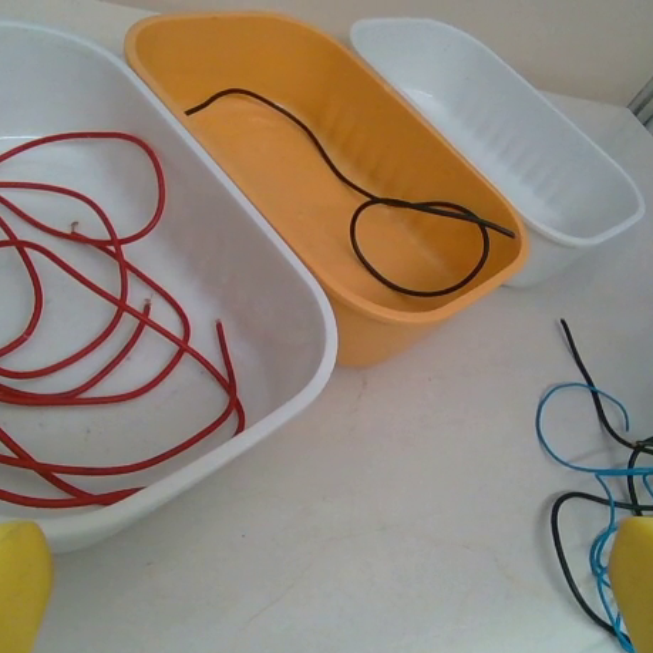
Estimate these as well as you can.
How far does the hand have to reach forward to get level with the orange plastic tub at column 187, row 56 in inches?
12.7
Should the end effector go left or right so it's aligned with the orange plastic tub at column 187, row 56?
left
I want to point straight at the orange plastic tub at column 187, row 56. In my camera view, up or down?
up
